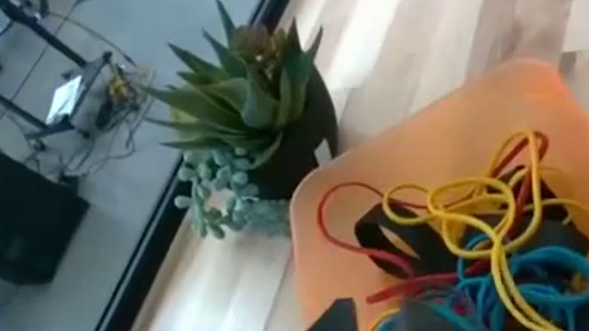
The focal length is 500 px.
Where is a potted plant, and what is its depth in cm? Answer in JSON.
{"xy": [252, 122], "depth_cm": 26.1}
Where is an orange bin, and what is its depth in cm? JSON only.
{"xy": [440, 147], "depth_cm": 22.9}
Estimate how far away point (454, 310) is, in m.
0.187
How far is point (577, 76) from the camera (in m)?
0.261
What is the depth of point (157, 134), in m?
2.409
